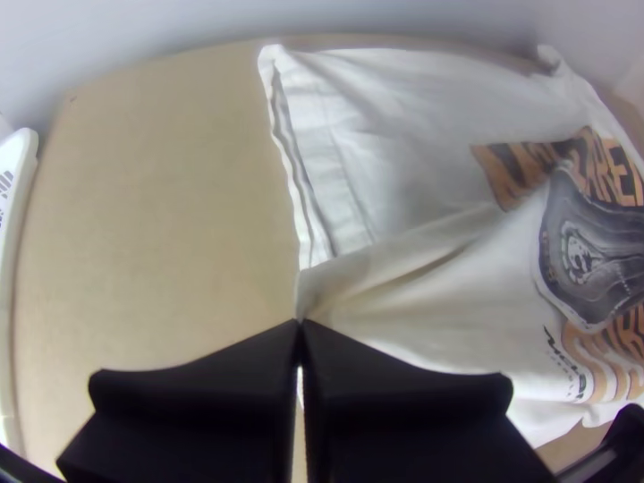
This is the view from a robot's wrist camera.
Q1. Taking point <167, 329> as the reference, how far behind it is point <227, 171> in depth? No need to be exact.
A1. The extra depth of point <227, 171> over point <167, 329> is 47mm.

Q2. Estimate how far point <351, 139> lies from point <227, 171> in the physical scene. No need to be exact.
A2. A string stretched from point <227, 171> to point <351, 139> would measure 102mm.

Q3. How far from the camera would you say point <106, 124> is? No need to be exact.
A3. The z-distance from the camera to point <106, 124> is 248mm.

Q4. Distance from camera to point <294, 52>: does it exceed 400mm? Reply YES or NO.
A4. NO.

